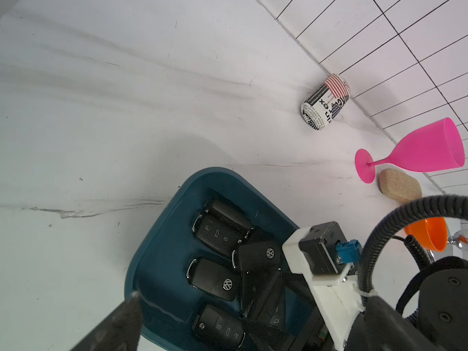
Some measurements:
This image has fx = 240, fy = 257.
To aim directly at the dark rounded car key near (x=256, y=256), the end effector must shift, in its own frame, down.
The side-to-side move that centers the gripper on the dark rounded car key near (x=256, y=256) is 11 millimetres to the right.
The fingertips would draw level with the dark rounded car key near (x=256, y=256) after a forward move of 161 millimetres.
